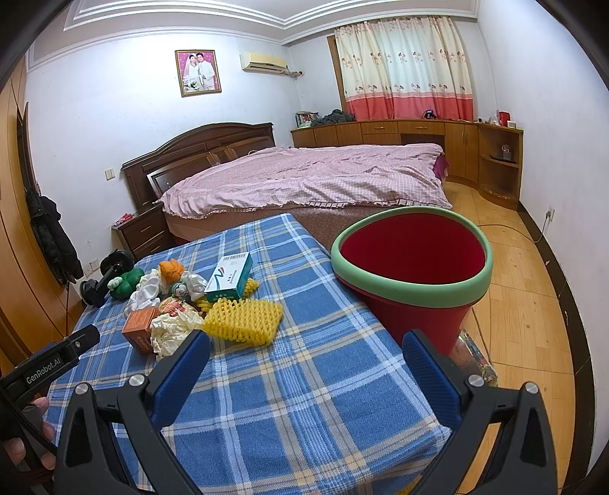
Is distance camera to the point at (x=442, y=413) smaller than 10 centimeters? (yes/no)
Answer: yes
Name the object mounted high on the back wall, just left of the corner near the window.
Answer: It is a wall-mounted air conditioner.
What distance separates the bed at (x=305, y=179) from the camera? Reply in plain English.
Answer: It's 104.8 centimeters away.
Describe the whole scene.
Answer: A bedroom with white walls and a light wood floor holds a bed with a dark wooden headboard and a pink checked cover, with floral curtains over the window behind it. In front, a blue plaid cloth holds a pile of small items, including a white and teal box and yellow mesh, next to a red bin with a green rim. The two jaws of a gripper reach in from the bottom of the view.
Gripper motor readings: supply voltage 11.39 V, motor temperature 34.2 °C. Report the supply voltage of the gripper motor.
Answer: 11.39 V
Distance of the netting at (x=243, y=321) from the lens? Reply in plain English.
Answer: Looks like 23.5 centimeters.
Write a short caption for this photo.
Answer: Bedroom with a cluttered foreground surface
